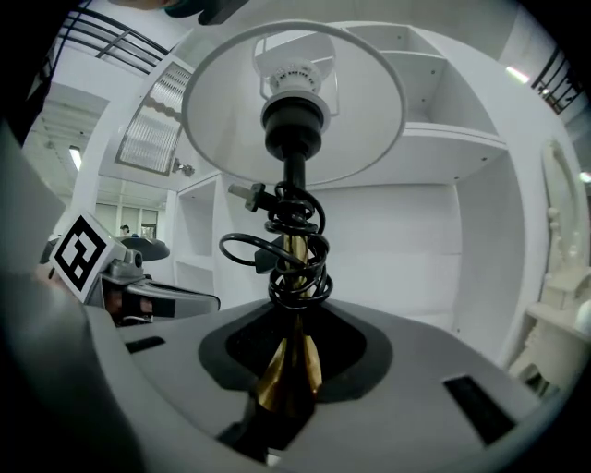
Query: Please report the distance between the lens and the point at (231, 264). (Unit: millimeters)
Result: About 363 millimeters.
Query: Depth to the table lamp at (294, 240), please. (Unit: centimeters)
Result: About 9.4 centimeters.
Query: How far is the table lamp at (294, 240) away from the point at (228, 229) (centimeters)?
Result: About 32.3 centimeters.
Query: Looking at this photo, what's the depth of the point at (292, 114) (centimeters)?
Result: About 9.5 centimeters.
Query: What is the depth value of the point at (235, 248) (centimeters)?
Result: About 38.7 centimeters.
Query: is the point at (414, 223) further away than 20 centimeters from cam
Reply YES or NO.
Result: YES.
